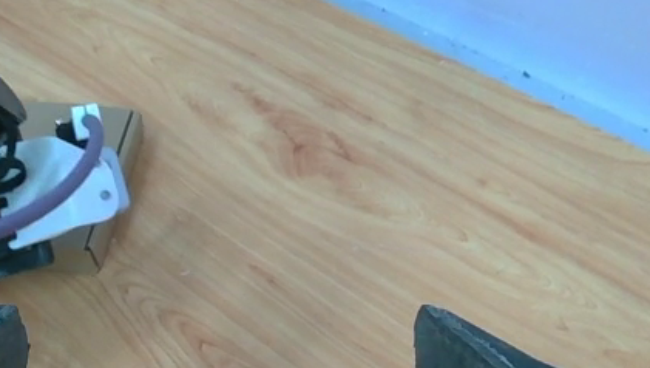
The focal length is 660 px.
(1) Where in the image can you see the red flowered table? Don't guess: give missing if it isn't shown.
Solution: missing
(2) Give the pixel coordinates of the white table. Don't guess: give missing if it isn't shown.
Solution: missing
